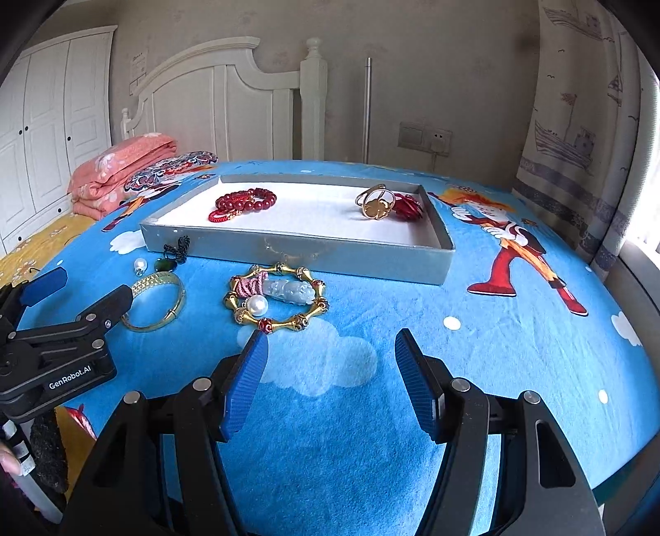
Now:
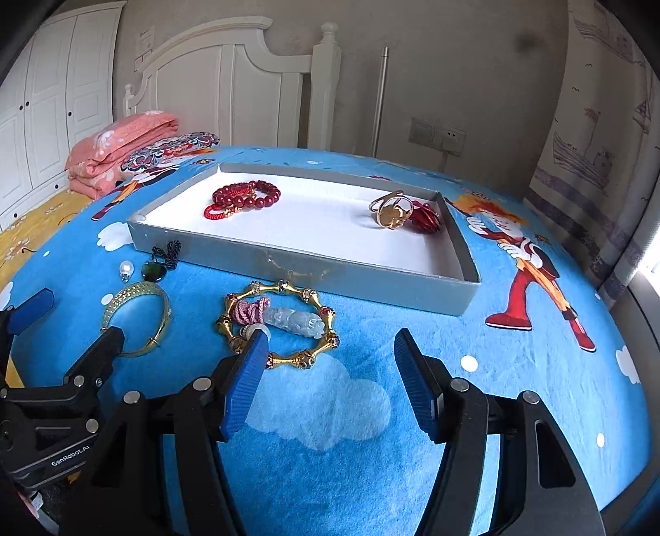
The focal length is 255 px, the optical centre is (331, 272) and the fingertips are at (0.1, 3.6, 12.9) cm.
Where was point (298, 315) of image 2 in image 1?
[291, 283]
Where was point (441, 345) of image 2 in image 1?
[424, 308]
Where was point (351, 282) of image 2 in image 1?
[340, 260]
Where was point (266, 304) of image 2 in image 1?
[264, 277]
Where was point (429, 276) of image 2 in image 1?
[407, 246]
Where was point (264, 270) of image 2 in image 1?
[263, 256]
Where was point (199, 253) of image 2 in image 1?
[206, 246]
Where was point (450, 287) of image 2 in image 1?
[428, 257]
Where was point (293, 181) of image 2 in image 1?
[288, 186]
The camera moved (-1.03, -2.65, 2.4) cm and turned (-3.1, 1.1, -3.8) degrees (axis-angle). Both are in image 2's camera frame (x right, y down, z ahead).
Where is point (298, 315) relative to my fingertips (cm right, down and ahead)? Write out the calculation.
Match in image 1: (291, 283)
Lens distortion: small
With the camera's turn undone = (291, 283) rotated by (3.1, -1.1, 3.8) degrees = (286, 266)
Disparity in y = 266 - 315 = -49 px
Pixels from centre = 266 - 272 = -6 px
Depth = (focal length · move down - pixels from centre · move ahead) / disparity = (255 · (-2.65) - (-6) · 2.4) / (-49) = (-675.75 - (-14.4)) / (-49) = -661.35 / (-49) = 13.5 cm
Right of the camera = (x - centre x) · depth / focal length = (298 - 331) · 13.5 / 255 = -1.7 cm
Down from the camera = (y - centre y) · depth / focal length = (315 - 272) · 13.5 / 255 = 2.3 cm
Offset = (right, down, depth) - fingertips = (-1.7, 2.3, 13.5) - (0.1, 3.6, 12.9) = (-1.8, -1.3, 0.6) cm
Would the fingertips close on that exact spot? maybe
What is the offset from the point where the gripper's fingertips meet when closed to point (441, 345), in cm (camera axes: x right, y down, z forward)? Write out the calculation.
Match in image 1: (424, 308)
Lens distortion: too large to triangulate
Depth ≈ 14.9 cm
Right of the camera ≈ 7.1 cm
Down from the camera ≈ 4.7 cm
Offset = (right, down, depth) - fingertips = (7.1, 4.7, 14.9) - (0.1, 3.6, 12.9) = (7.0, 1.1, 2.0) cm
Would the fingertips close on that exact spot? no
